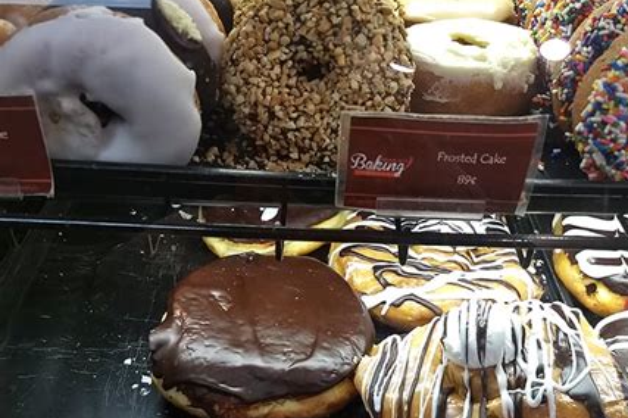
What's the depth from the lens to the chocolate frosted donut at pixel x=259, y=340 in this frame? roughly 65.1 centimetres
